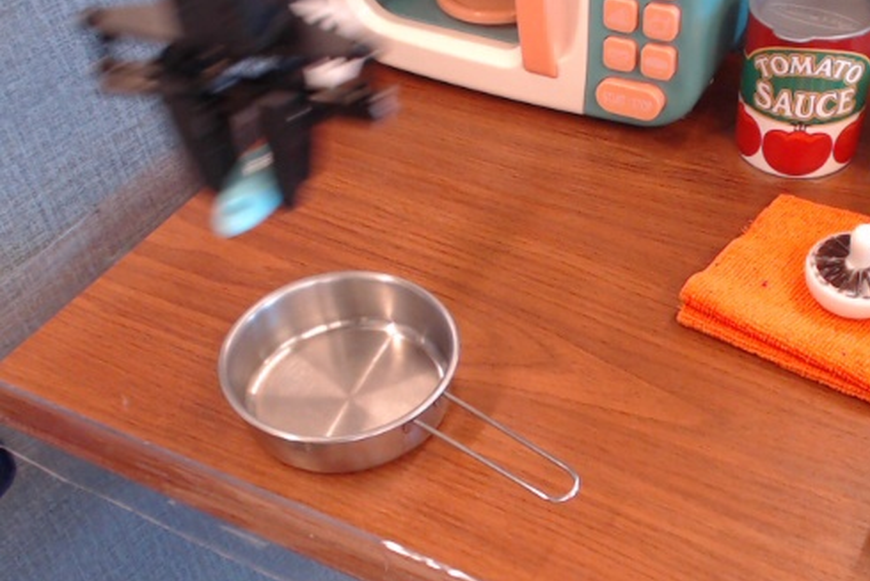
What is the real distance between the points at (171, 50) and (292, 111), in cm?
5.0
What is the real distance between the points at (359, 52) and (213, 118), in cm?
6.6
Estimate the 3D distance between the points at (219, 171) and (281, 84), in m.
0.049
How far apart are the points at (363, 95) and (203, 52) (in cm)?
5.4
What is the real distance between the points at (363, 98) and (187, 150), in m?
0.070
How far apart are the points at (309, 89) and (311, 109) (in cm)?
0.7
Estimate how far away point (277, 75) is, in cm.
37.2
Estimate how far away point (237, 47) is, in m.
0.359
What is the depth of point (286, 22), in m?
0.373
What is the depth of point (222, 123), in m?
0.398
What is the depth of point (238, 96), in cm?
38.1
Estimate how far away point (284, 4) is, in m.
0.374
